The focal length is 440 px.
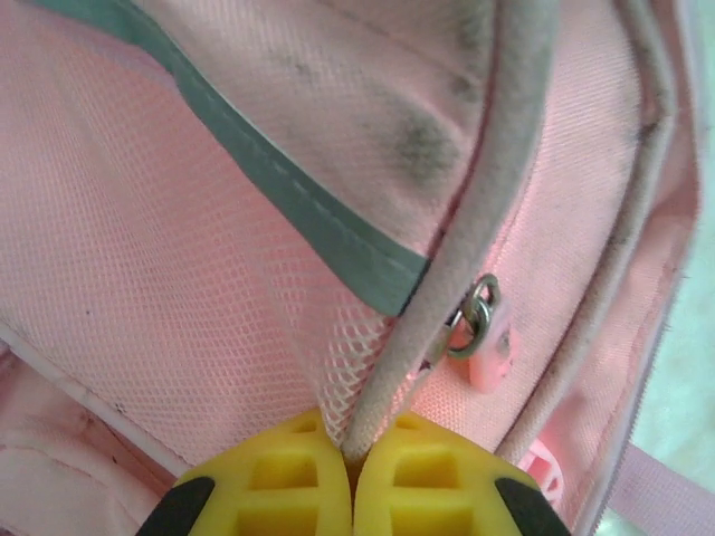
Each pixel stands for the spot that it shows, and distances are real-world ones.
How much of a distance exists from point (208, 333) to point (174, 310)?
11 mm

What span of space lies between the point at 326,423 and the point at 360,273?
0.027 metres

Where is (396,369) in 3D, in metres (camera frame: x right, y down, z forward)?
(0.008, 0.016, 0.074)

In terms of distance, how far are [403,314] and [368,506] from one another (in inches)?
1.14

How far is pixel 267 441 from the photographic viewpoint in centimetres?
7.6

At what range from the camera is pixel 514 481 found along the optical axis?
6.4cm

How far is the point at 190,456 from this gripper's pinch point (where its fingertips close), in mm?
39

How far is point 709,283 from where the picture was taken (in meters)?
0.180

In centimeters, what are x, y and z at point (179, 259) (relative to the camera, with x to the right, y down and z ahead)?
(-4.0, -0.3, 10.3)

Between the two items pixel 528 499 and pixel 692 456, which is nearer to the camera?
pixel 528 499

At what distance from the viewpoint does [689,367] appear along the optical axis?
176mm

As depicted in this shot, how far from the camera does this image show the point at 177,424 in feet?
0.328

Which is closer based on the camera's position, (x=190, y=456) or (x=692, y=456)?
(x=190, y=456)

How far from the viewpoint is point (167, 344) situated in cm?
10.2

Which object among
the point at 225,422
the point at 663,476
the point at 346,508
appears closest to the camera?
the point at 346,508

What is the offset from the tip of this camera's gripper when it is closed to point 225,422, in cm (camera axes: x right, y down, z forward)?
(-2.9, 0.0, 0.5)

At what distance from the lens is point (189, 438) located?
10.0cm

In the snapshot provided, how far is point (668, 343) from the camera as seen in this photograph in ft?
0.584

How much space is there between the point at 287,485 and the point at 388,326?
32mm

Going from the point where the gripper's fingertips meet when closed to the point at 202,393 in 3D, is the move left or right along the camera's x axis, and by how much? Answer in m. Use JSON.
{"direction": "left", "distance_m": 0.034}

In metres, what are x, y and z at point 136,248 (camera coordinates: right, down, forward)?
(-0.052, -0.006, 0.106)

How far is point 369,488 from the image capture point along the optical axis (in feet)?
0.204

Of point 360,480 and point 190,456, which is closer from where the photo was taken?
point 360,480

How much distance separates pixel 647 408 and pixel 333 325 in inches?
6.42

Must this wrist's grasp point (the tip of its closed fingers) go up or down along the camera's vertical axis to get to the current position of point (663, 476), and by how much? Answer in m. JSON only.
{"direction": "down", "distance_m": 0.047}

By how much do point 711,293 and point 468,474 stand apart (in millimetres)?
174

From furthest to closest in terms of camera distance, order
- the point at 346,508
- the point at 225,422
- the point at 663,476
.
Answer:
the point at 663,476, the point at 225,422, the point at 346,508
